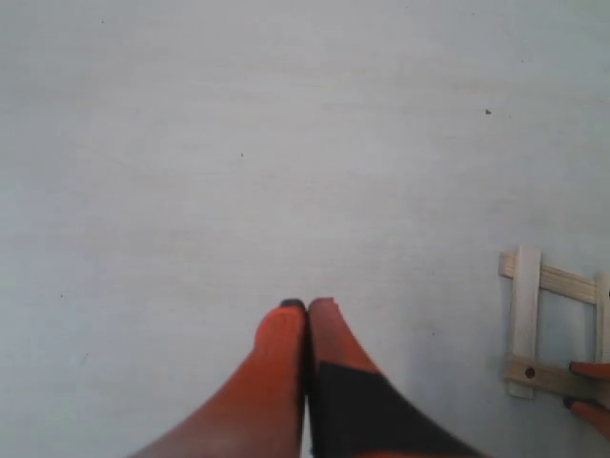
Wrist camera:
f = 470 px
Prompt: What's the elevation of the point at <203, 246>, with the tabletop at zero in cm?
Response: 0.0 cm

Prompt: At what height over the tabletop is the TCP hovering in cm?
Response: 20.8 cm

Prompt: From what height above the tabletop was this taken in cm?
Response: 32.8 cm

